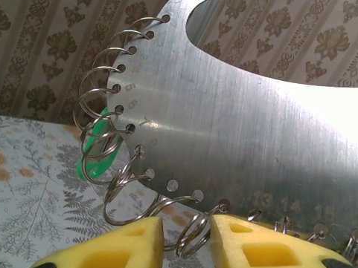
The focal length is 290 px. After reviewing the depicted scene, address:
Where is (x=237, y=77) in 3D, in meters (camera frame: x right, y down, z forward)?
(0.021, -0.020, 0.102)

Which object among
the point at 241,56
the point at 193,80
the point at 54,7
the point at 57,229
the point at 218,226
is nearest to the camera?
the point at 218,226

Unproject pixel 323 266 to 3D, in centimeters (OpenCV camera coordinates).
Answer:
(3.0, 2.8, 6.2)

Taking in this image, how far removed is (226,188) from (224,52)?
28.33 inches

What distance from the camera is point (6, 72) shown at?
61.5 cm

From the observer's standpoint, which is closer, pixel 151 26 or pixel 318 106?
pixel 318 106

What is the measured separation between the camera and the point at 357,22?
54.0 centimetres

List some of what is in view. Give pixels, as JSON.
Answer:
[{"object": "green key", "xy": [97, 156]}]

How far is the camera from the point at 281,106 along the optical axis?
95mm

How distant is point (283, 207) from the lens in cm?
8.8

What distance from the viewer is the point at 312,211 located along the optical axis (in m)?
0.09

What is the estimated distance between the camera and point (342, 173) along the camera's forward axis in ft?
0.28

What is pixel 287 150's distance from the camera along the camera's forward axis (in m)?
0.09

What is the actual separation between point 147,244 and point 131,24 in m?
0.72

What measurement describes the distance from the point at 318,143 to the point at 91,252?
71 millimetres

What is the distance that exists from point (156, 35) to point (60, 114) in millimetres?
692

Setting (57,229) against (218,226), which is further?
(57,229)

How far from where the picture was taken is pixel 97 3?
64.1 centimetres
